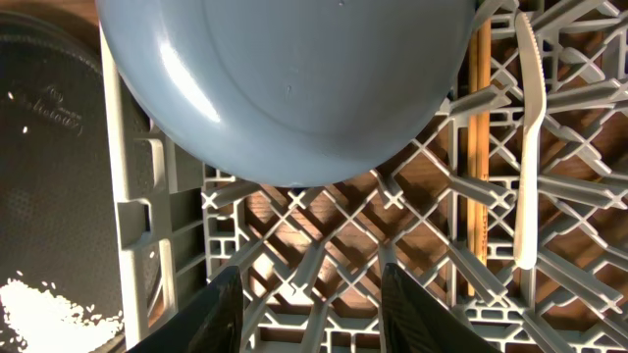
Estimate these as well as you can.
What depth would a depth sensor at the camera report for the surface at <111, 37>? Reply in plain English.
Along the camera's viewing axis, the surface at <111, 37> is 13.8 centimeters out.

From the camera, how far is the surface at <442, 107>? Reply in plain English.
The estimated depth of the surface at <442, 107> from the camera is 23.3 centimeters.

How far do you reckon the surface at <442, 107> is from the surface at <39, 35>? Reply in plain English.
The distance separating the surface at <442, 107> and the surface at <39, 35> is roughly 36.5 centimeters.

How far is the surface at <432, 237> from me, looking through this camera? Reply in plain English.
From the lens, the surface at <432, 237> is about 25.9 centimeters away.

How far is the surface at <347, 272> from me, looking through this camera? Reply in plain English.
As far as I can tell, the surface at <347, 272> is 25.7 centimeters from the camera.

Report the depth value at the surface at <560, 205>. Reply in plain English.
The surface at <560, 205> lies at roughly 22.2 centimeters from the camera.

